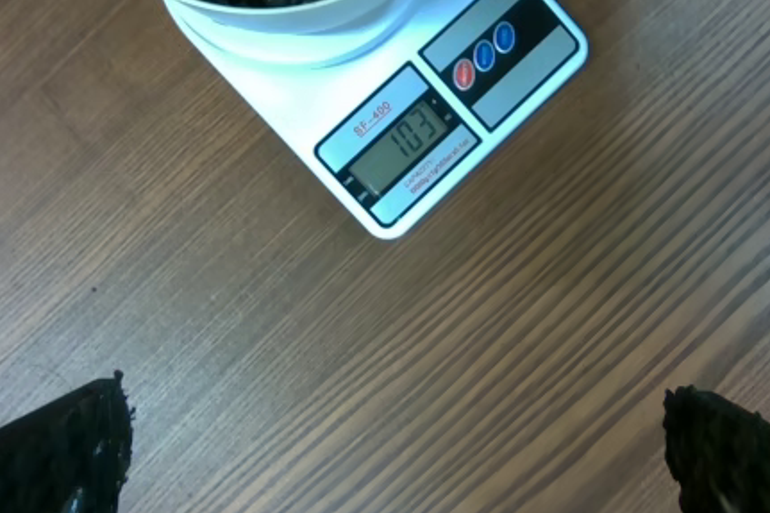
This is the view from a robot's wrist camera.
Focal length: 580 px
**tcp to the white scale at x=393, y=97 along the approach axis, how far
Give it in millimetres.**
217mm.

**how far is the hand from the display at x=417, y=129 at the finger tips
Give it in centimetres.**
21.2cm.

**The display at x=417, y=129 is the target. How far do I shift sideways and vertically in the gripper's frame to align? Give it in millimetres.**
Right 2mm and down 21mm.

